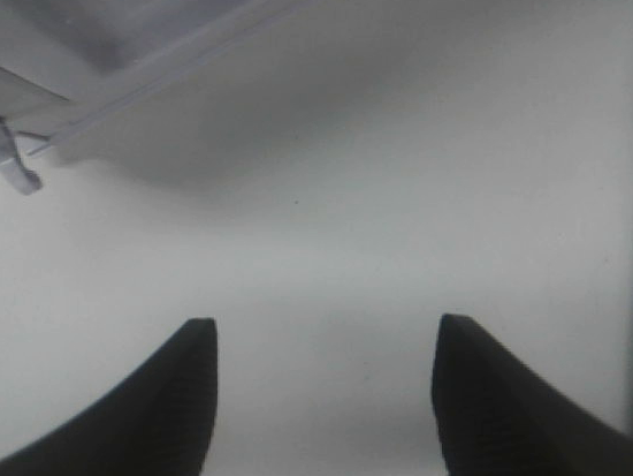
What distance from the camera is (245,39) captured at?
0.865 ft

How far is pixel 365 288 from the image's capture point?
279 mm

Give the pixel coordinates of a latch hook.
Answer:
(4, 160)

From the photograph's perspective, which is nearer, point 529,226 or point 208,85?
point 208,85

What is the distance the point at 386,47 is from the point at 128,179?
5.33 inches

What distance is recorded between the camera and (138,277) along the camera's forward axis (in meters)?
0.264

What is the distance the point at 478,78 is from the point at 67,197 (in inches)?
7.90

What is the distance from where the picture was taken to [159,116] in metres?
0.260

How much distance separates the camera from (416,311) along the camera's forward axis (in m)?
0.284

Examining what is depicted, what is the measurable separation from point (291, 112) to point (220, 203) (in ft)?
0.178

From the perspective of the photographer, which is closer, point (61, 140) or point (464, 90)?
point (61, 140)

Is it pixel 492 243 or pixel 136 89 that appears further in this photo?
pixel 492 243

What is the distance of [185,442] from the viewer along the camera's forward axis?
98 mm

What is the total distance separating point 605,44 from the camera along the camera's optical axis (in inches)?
11.40

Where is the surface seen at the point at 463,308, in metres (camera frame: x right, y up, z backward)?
(0.073, -0.035, -0.287)

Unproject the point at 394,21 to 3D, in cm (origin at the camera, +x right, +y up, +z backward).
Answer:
(3.7, 10.4, -27.4)

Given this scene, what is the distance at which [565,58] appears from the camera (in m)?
0.287
